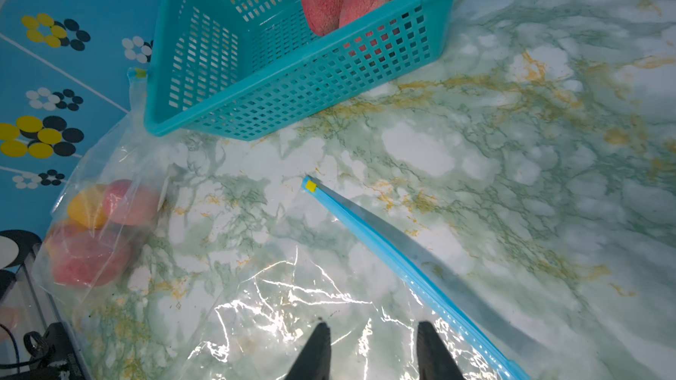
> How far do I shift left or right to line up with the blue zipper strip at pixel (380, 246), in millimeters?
12 millimeters to the right.
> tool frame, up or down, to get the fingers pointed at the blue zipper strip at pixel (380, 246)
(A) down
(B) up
(A) down
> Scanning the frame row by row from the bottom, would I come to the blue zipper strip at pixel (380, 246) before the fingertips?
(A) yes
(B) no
(B) no
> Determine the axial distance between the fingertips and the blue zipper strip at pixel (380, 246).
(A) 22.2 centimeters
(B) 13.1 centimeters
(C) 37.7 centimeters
(B) 13.1 centimeters
